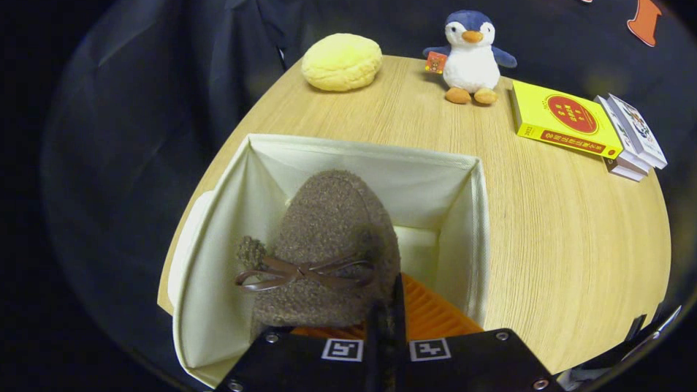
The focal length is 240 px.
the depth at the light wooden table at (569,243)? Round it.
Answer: 25 centimeters
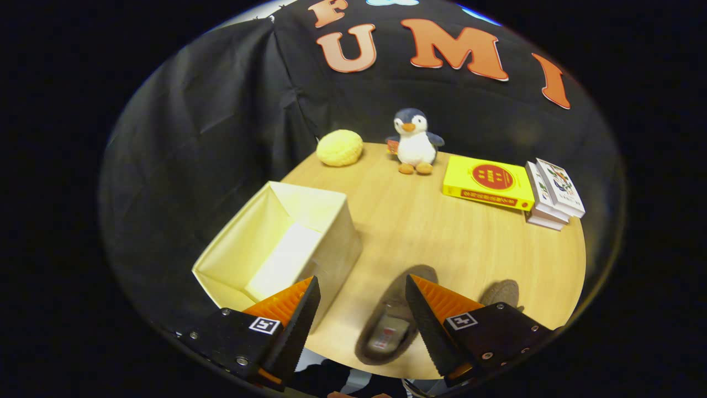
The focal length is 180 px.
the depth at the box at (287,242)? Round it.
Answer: 40 centimeters
